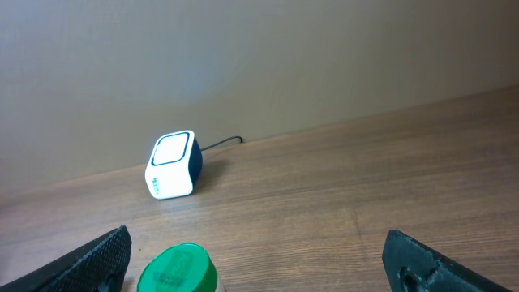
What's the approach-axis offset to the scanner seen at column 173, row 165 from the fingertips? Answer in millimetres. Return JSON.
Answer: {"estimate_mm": 356}
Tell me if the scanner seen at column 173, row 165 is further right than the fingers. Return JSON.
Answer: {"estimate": false}
